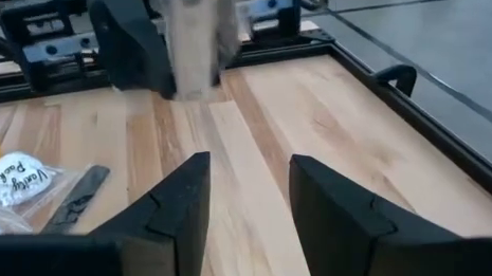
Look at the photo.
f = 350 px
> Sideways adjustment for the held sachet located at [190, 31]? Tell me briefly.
Best guess: 19 millimeters left.
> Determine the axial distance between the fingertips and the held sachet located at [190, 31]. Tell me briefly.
14 millimeters.
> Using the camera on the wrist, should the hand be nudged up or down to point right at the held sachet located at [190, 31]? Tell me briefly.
That's a move up.
